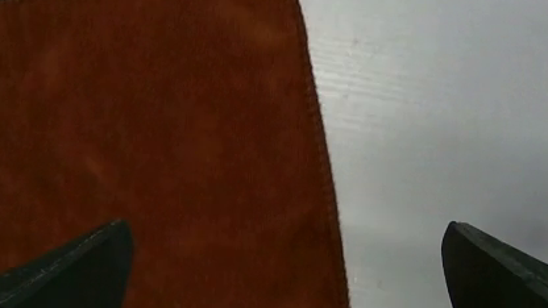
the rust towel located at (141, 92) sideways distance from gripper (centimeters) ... left 7.0
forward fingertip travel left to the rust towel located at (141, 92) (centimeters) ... 11.3
